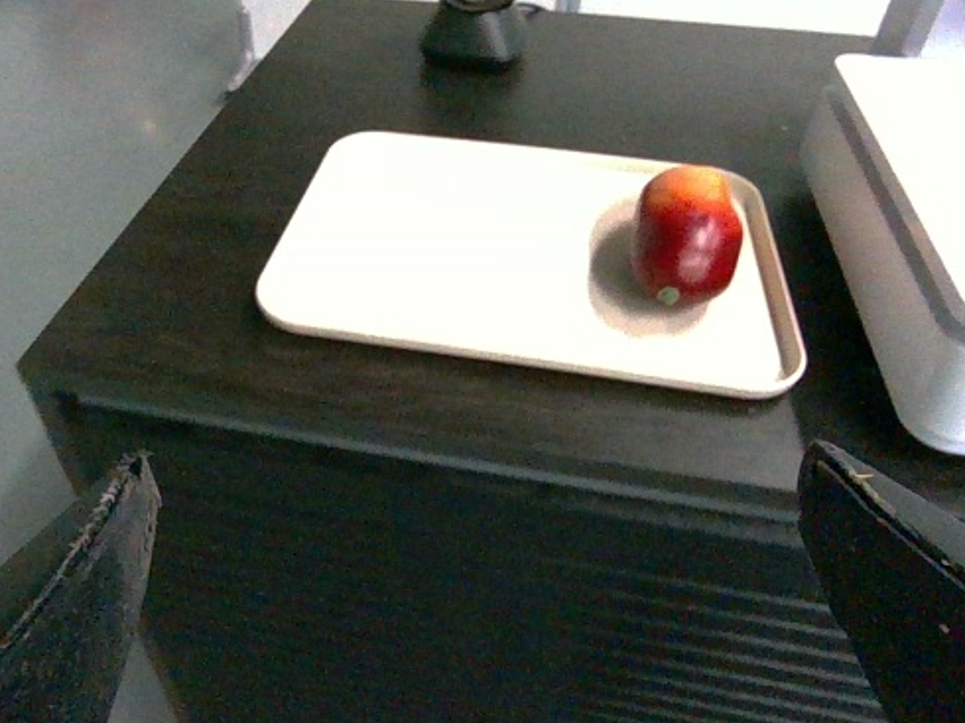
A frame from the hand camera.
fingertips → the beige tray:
42.0 centimeters
